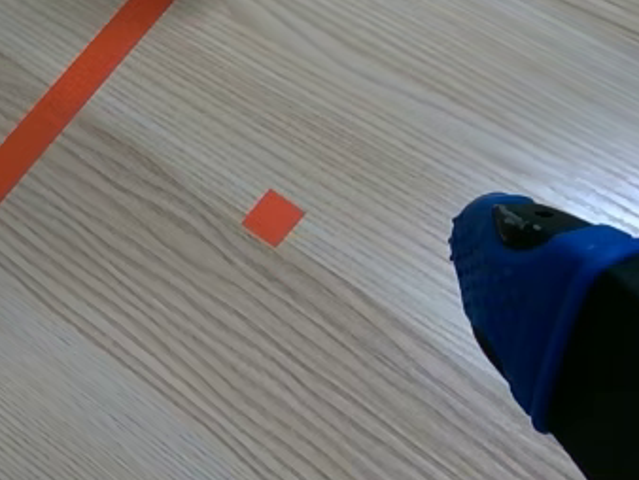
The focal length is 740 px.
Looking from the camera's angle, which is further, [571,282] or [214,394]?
[214,394]

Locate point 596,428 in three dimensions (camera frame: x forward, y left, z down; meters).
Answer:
(0.091, -0.032, 0.022)

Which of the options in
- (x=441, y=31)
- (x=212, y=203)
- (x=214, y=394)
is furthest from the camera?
(x=441, y=31)

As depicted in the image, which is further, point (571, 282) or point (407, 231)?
point (407, 231)

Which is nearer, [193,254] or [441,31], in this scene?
[193,254]

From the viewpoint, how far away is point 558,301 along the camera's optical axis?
9.3 centimetres

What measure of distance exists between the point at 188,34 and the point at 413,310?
16.6cm

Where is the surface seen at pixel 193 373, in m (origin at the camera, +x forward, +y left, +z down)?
(0.295, 0.050, 0.053)

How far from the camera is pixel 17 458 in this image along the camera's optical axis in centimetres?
28.6

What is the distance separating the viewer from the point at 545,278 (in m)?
0.094

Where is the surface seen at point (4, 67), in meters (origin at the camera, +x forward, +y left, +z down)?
(0.342, 0.153, -0.084)

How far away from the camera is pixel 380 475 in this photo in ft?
0.925

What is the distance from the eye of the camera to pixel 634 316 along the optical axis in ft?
0.271

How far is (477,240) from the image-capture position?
0.351 ft

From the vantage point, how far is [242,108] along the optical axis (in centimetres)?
33.1

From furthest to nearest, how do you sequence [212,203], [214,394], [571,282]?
[212,203] → [214,394] → [571,282]

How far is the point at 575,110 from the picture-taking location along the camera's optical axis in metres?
0.325

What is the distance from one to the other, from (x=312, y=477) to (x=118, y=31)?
0.221m

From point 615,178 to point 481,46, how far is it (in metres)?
0.081

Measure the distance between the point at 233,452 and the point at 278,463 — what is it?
0.018 m

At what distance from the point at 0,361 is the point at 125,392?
5.6cm

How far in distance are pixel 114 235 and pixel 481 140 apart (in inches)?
6.39

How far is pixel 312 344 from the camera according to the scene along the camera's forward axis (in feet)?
0.976
